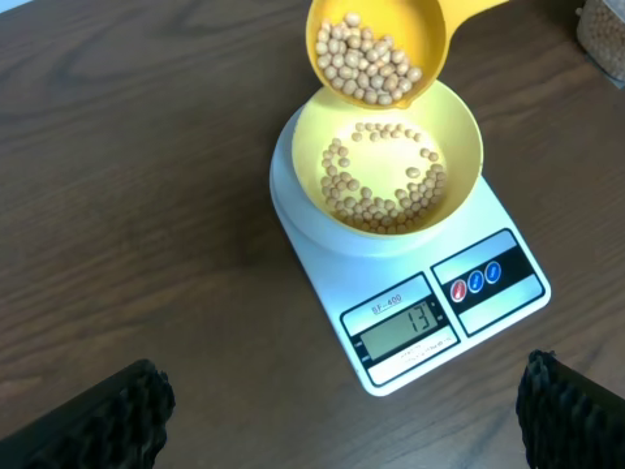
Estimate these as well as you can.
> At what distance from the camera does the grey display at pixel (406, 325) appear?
approx. 28.7 cm
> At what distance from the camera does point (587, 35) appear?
approx. 35.0 cm
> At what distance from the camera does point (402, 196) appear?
approx. 29.1 cm
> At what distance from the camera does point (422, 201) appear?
approx. 28.9 cm
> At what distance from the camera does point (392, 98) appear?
approx. 20.4 cm
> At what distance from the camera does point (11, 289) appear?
approx. 33.9 cm
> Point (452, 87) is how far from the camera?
approx. 36.6 cm
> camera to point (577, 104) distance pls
approx. 35.1 cm
